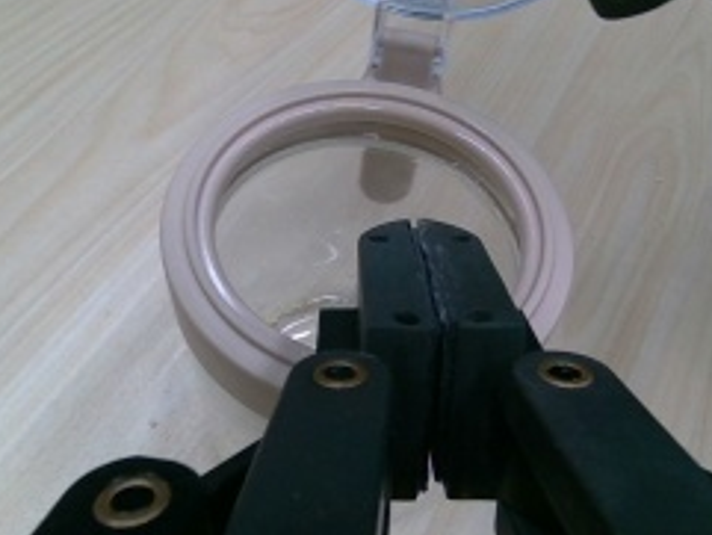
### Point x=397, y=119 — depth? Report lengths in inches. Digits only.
5.5

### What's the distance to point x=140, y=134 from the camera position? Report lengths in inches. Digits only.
10.2

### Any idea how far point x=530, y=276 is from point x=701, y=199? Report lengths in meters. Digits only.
0.192

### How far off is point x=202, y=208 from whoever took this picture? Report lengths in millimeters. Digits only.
116

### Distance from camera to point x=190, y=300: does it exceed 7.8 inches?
No

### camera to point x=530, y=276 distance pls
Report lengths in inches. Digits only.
4.7

